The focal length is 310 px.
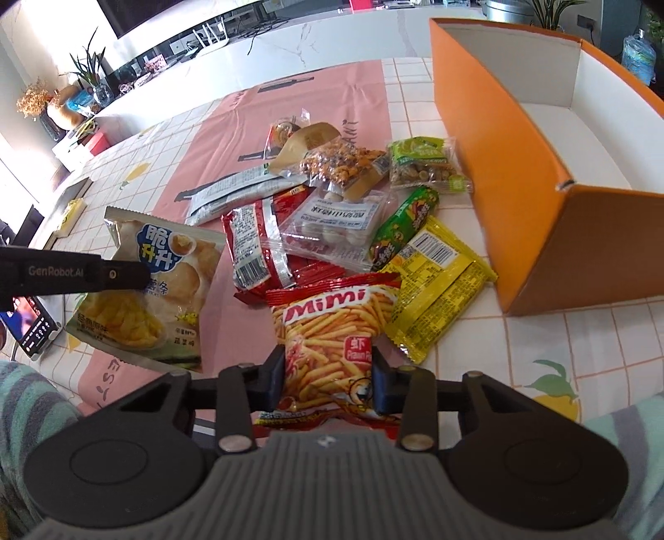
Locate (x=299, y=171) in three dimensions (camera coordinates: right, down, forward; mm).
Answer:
(-27, -101, 277)

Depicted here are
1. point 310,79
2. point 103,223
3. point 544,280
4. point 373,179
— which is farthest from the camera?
point 310,79

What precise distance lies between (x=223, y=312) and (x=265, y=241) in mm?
66

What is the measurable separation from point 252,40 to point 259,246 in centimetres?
162.7

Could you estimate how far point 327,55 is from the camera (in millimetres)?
1326

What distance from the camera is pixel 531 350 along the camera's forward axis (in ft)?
0.553

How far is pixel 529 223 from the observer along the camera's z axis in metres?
0.131

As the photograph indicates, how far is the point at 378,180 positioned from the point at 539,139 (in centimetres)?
16.6

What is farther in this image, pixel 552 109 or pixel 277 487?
pixel 552 109

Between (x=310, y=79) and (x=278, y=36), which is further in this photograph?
(x=278, y=36)

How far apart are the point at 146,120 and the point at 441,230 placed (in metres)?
2.134

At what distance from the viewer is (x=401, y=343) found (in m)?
0.186

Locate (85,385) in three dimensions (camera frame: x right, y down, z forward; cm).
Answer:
(-24.4, 10.6, 22.8)

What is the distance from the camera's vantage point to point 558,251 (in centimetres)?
12.2

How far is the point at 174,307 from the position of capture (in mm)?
197

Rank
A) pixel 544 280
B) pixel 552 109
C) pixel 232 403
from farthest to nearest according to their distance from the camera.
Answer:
pixel 552 109, pixel 544 280, pixel 232 403

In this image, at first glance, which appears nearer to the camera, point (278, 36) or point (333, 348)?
point (333, 348)

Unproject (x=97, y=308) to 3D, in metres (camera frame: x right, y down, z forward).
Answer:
(-0.142, 0.017, 0.152)

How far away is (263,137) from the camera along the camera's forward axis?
1.188 ft

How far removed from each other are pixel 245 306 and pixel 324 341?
12.2 centimetres

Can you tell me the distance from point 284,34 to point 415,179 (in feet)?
5.143

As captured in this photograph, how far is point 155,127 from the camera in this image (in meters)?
0.521

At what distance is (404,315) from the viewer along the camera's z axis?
7.48 inches
